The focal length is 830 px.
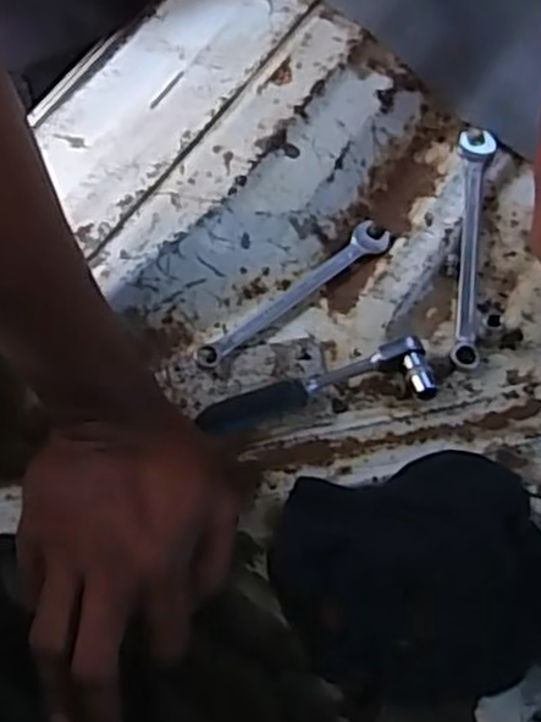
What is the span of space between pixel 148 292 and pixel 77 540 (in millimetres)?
145

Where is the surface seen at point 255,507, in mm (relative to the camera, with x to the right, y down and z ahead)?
(-8, 81, 460)

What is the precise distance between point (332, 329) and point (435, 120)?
156 mm

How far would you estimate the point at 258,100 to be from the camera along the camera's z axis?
501 mm

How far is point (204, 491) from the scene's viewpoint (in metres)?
0.427

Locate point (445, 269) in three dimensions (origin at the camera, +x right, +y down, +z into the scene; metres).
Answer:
(0.106, -0.055, 0.496)

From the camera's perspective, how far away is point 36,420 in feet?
1.588

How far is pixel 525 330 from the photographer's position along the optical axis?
48.1 centimetres

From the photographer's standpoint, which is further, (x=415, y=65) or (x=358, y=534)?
(x=415, y=65)

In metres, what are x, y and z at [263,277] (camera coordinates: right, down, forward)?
(-0.004, -0.050, 0.499)

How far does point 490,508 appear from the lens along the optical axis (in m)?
0.431

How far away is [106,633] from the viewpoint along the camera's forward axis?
390mm

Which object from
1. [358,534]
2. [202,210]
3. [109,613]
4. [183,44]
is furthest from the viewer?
[183,44]

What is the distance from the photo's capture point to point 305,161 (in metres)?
0.495

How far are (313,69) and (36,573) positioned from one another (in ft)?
1.075

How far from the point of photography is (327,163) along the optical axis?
0.499 meters

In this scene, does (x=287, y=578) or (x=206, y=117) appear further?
(x=206, y=117)

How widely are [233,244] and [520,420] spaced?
19.3cm

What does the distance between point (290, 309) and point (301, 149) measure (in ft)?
0.311

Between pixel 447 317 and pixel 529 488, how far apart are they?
0.368 feet

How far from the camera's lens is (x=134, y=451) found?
43.0 cm

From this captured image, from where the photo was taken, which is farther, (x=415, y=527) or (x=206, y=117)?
(x=206, y=117)

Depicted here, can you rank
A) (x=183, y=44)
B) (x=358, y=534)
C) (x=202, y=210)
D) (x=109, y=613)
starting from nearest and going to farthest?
(x=109, y=613) → (x=358, y=534) → (x=202, y=210) → (x=183, y=44)
